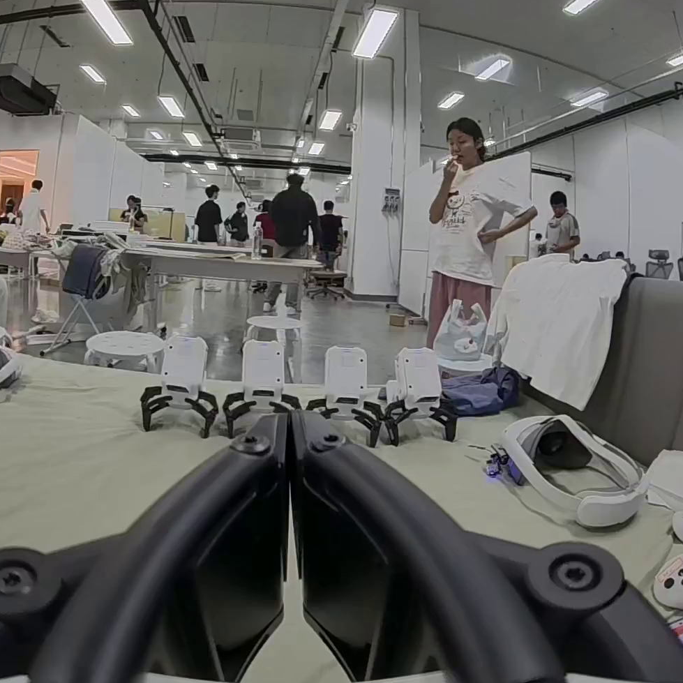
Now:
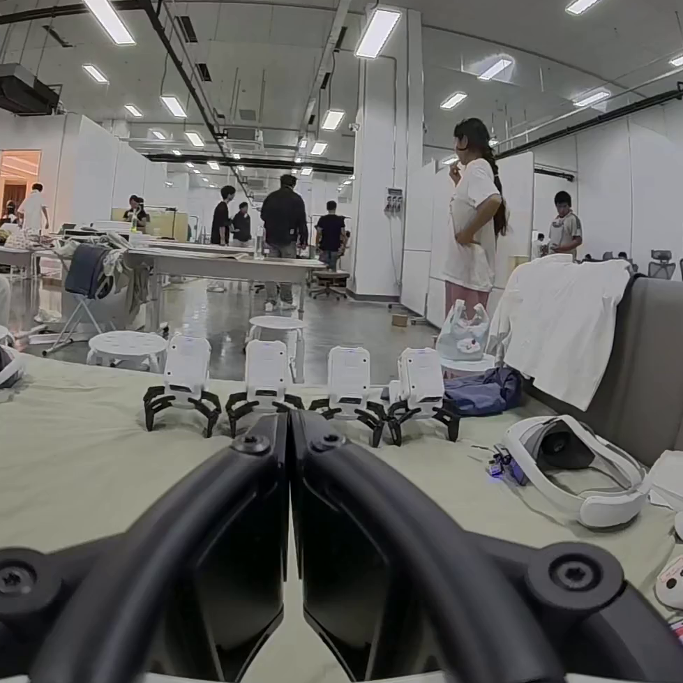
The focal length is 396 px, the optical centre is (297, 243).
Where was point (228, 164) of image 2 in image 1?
[225, 164]
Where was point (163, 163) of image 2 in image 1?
[161, 163]
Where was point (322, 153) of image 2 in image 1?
[320, 153]
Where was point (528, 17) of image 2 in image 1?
[525, 17]
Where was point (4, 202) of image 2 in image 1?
[2, 202]
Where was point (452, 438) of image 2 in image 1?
[449, 438]
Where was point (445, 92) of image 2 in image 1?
[443, 92]
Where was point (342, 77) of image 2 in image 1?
[339, 77]
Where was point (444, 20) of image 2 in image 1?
[442, 20]
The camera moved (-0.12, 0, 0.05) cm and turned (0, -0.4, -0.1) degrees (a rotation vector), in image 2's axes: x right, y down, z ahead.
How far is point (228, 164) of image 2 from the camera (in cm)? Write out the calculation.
Same point in image 1: (225, 164)
Lens distortion: small
With the camera's turn undone = (225, 164) rotated by (0, 0.4, 0.1) degrees = (228, 164)
Disparity in x = 228 − 228 = 0 px, too small to triangulate
Estimated depth ≈ 801.2 cm
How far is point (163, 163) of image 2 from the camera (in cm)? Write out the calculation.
Same point in image 1: (161, 163)
Lens distortion: too large to triangulate
Estimated depth ≈ 809.6 cm
